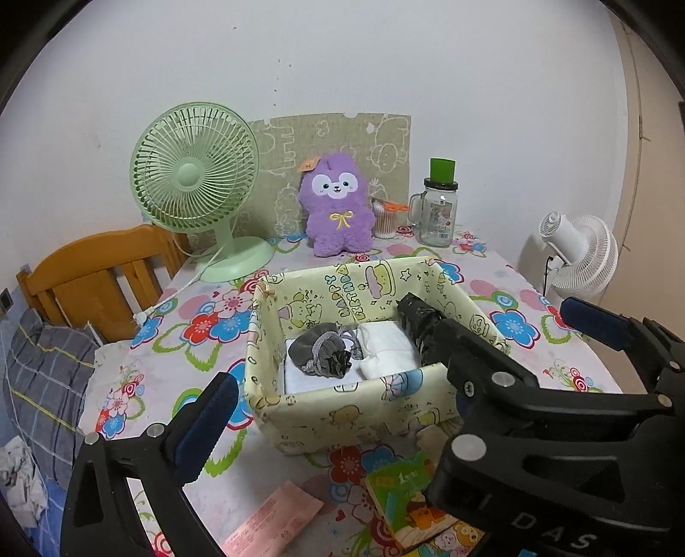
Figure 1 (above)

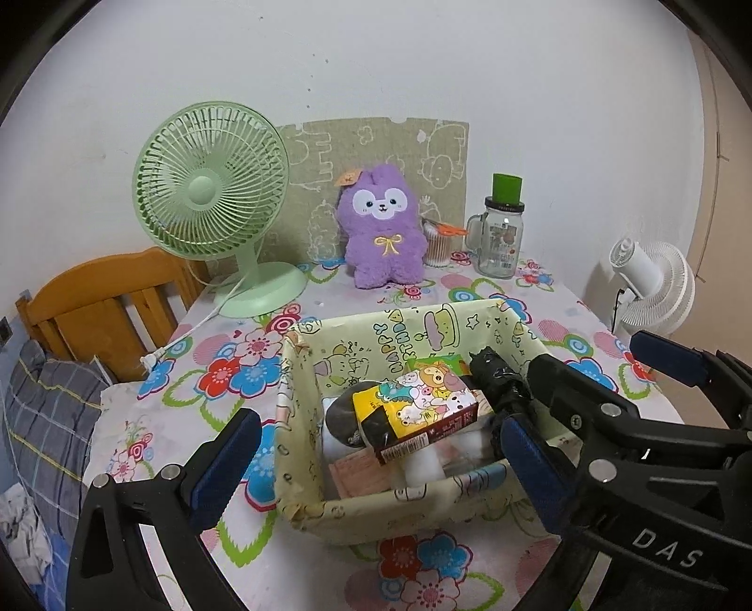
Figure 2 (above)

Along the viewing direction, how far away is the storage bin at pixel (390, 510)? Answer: 11.3 centimeters
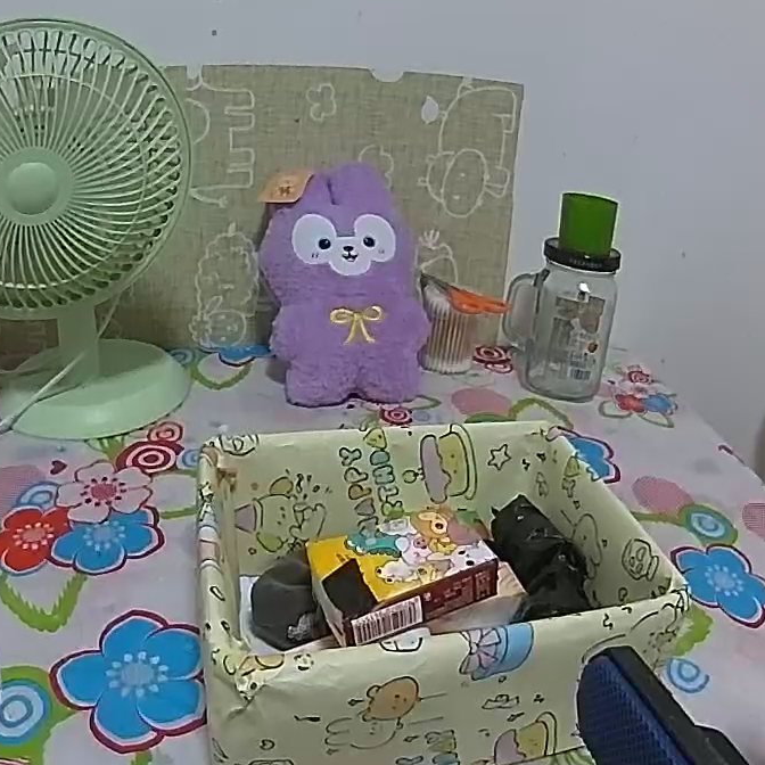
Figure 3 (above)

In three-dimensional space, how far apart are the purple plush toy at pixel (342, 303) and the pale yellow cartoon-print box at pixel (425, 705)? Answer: 39.7 centimeters
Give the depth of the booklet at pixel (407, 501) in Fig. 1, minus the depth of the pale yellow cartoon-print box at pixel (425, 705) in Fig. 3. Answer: -9.1 centimeters
